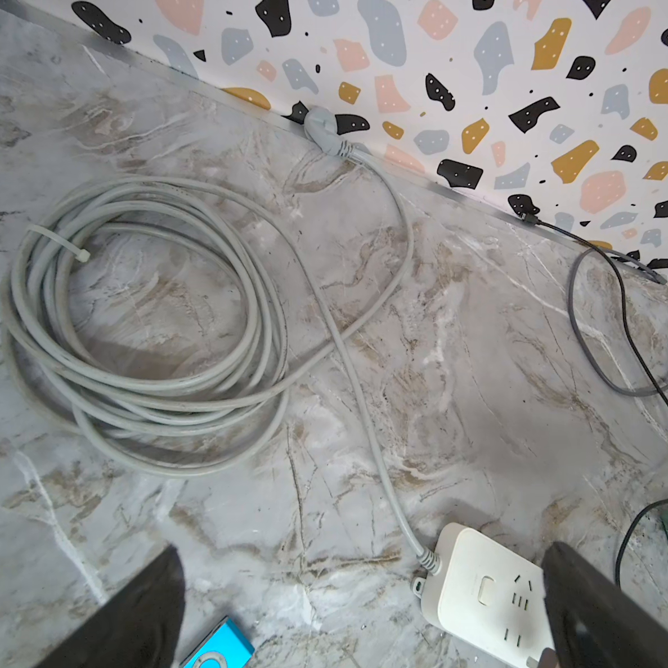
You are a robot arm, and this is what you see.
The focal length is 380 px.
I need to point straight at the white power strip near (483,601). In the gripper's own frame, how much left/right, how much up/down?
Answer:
0.096 m to the right / 0.214 m down.
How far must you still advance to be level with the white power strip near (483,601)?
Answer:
Approximately 0.122 m.
